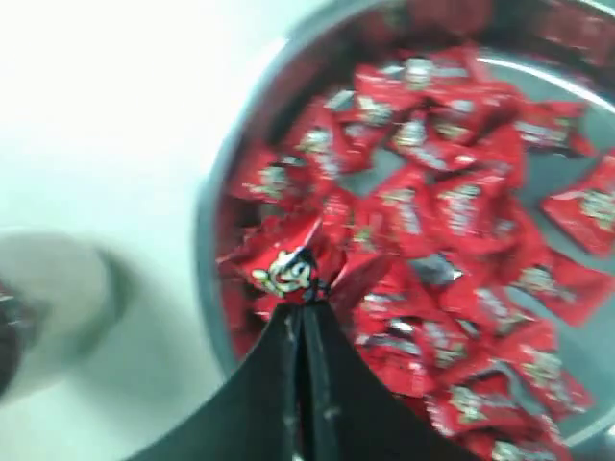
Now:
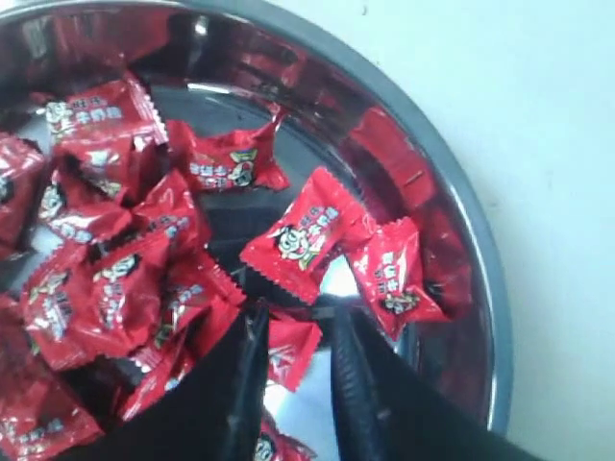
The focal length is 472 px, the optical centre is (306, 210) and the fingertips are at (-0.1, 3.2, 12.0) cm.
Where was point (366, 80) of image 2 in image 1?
out of view
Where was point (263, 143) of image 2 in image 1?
[580, 114]
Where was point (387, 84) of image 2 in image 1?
out of view
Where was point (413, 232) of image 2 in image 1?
out of view
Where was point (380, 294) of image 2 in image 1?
out of view
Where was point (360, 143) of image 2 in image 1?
out of view
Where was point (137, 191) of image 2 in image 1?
[478, 137]
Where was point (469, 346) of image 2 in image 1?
out of view
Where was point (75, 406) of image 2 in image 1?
[415, 286]
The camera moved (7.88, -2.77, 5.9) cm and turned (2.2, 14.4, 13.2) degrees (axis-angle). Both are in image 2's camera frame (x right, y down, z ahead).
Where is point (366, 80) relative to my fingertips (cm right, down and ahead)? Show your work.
Match in image 1: out of view, so can't triangulate
Estimated depth ≈ 15.3 cm
Right of the camera = (x - centre x) * depth / focal length = (366 - 306) * 15.3 / 472 = 1.9 cm
Down from the camera = (y - centre y) * depth / focal length = (80 - 210) * 15.3 / 472 = -4.2 cm
Offset = (right, down, depth) - fingertips = (1.9, -4.2, 15.3) - (-0.1, 3.2, 12.0) = (2.0, -7.4, 3.3) cm
Between the fingers? no
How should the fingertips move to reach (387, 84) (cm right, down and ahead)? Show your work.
Match in image 1: out of view, so can't triangulate
Estimated depth ≈ 15.4 cm
Right of the camera = (x - centre x) * depth / focal length = (387 - 306) * 15.4 / 472 = 2.6 cm
Down from the camera = (y - centre y) * depth / focal length = (84 - 210) * 15.4 / 472 = -4.1 cm
Offset = (right, down, depth) - fingertips = (2.6, -4.1, 15.4) - (-0.1, 3.2, 12.0) = (2.7, -7.3, 3.4) cm
Between the fingers? no
